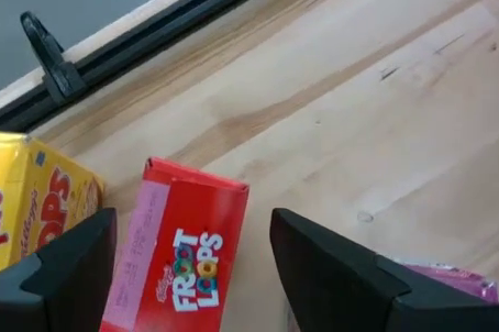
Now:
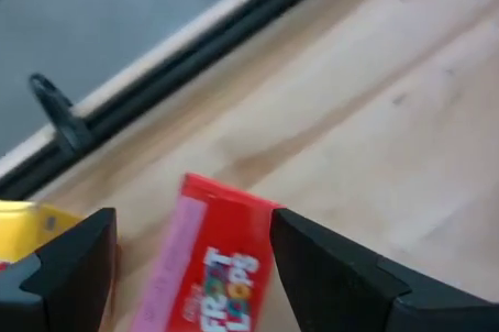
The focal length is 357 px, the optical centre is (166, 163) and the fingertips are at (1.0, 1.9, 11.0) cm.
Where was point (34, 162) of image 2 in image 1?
[22, 104]
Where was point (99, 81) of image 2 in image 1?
[92, 29]
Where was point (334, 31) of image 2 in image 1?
[332, 1]
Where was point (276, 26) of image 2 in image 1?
out of view
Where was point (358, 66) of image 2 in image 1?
[353, 38]
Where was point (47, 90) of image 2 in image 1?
[39, 31]
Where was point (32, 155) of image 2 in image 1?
[20, 97]
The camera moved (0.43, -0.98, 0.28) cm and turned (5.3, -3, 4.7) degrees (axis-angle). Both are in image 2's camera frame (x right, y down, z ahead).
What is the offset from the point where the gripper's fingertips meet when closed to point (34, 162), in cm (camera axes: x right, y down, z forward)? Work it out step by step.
Same point in image 1: (22, 104)
Lens distortion: small
With the camera's turn undone = (22, 104) rotated by (-5.3, 3, -4.7) degrees = (42, 149)
Shift in y = 149 - 162 = -13 px
Pixels from centre = 149 - 163 = -14 px
Depth = (focal length · move down - pixels from centre · move ahead) / shift = (357 · (-0.98) - (-14) · 0.28) / (-13) = (-349.86 - (-3.92)) / (-13) = -345.94 / (-13) = 26.6 cm
Right of the camera = (x - centre x) · depth / focal length = (34 - 166) · 26.6 / 357 = -9.8 cm
Down from the camera = (y - centre y) · depth / focal length = (162 - 163) · 26.6 / 357 = -0.1 cm
From the fingertips = (right, down, depth) - fingertips = (-9.8, -0.1, 26.6) - (1.0, 1.9, 11.0) = (-10.8, -2.0, 15.6) cm
Between the fingers? no
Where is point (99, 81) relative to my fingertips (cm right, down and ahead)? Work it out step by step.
Same point in image 1: (92, 29)
Lens distortion: small
With the camera's turn undone = (92, 29) rotated by (-5.3, 3, -4.7) degrees = (104, 72)
Shift in y = 72 - 81 = -9 px, too small to triangulate
Depth by eye ≈ 28.1 cm
Right of the camera = (x - centre x) · depth / focal length = (99 - 166) · 28.1 / 357 = -5.3 cm
Down from the camera = (y - centre y) · depth / focal length = (81 - 163) · 28.1 / 357 = -6.5 cm
From the fingertips = (right, down, depth) - fingertips = (-5.3, -6.5, 28.1) - (1.0, 1.9, 11.0) = (-6.3, -8.4, 17.1) cm
Between the fingers? no
